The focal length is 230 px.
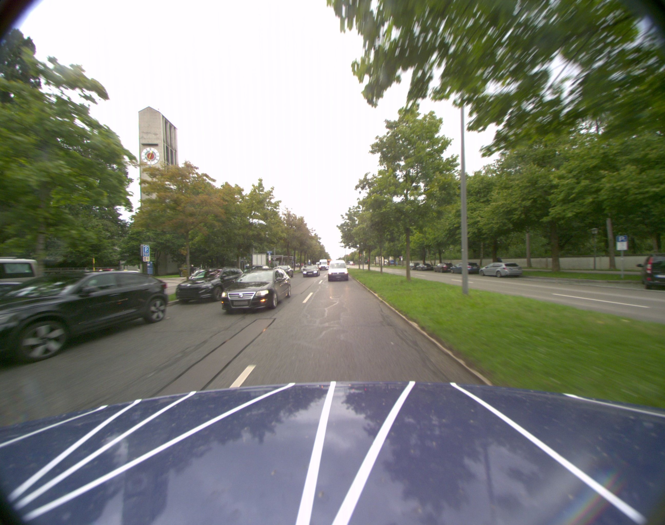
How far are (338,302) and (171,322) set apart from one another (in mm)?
5874

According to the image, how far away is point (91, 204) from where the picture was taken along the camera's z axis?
7.24 metres

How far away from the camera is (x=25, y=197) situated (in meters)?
6.52

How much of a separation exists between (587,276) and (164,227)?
30.0 m

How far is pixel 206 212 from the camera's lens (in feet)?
43.2

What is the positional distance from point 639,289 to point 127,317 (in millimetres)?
23507

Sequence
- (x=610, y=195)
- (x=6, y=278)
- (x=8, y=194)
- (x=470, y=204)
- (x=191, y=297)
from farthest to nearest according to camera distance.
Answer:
(x=470, y=204)
(x=610, y=195)
(x=6, y=278)
(x=191, y=297)
(x=8, y=194)

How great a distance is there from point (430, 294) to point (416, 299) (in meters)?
2.05

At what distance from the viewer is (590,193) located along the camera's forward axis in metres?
15.7

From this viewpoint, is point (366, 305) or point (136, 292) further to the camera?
point (366, 305)

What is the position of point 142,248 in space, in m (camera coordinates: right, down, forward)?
(-24.54, -2.20, 30.00)

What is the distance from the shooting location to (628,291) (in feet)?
42.1

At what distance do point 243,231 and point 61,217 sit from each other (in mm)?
16214

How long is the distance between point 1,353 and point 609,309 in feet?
50.4

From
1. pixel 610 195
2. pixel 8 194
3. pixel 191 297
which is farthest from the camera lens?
pixel 610 195

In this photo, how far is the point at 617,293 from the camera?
12236 mm

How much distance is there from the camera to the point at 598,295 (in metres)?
11.0

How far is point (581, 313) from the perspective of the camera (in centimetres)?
724

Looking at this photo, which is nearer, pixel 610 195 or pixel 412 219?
pixel 412 219

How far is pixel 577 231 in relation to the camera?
104 ft

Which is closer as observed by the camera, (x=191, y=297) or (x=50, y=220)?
(x=50, y=220)

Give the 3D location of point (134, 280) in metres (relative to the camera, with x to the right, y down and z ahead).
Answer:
(-5.63, 0.43, 6.61)

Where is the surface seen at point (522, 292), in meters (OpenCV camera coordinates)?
(10.03, 1.45, 12.44)
